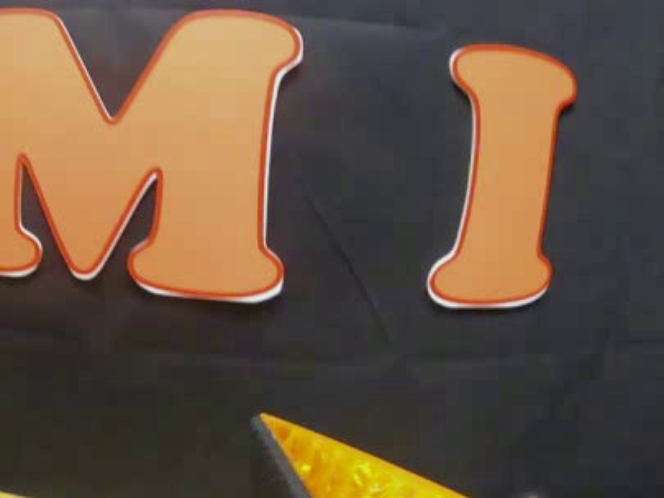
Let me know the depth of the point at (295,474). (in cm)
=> Looks like 12.1 centimeters.
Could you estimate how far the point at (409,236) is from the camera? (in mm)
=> Around 522 millimeters.
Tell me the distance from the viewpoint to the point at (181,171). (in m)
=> Roughly 0.465 meters.
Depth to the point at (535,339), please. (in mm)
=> Depth: 581 millimeters.
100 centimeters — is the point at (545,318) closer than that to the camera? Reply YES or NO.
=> YES
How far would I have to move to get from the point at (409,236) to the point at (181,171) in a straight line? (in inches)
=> Just about 9.2 inches.
